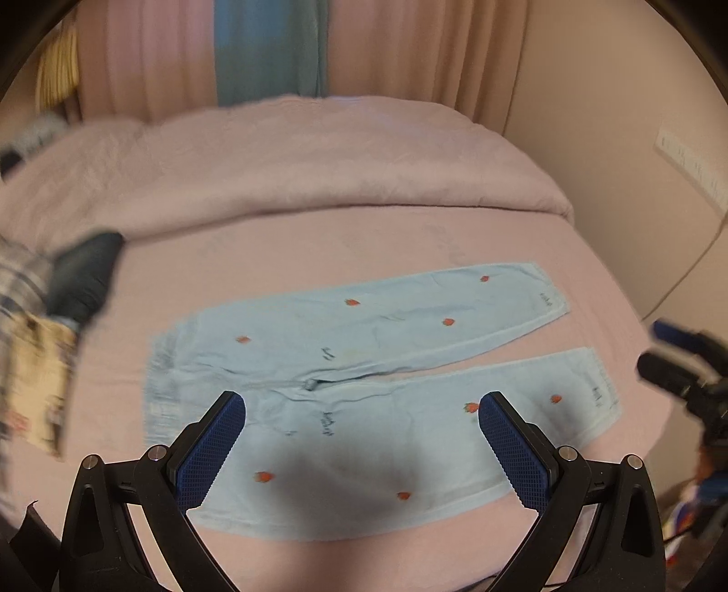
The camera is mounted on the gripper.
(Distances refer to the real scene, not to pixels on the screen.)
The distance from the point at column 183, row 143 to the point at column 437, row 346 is 95.5 cm.
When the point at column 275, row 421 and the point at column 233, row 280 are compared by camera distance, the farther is the point at column 233, row 280.
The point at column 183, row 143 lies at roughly 65.7 cm from the camera.
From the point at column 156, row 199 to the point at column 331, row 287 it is 45.7 cm.
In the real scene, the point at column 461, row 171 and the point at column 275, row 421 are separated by 62.1 cm, point to point.
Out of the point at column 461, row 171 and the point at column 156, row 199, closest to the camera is the point at column 156, row 199.
